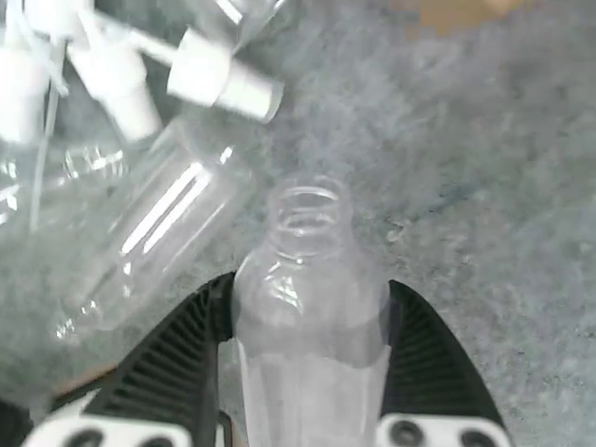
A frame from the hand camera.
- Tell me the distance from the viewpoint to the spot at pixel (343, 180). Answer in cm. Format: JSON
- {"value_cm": 20.3}
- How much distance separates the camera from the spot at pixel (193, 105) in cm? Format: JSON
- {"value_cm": 18.9}
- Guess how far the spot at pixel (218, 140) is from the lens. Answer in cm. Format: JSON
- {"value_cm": 19.5}
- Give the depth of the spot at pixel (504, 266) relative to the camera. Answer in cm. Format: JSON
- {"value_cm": 22.3}
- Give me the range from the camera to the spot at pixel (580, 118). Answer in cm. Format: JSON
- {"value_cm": 20.4}
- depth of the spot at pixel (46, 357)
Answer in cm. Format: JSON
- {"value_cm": 22.3}
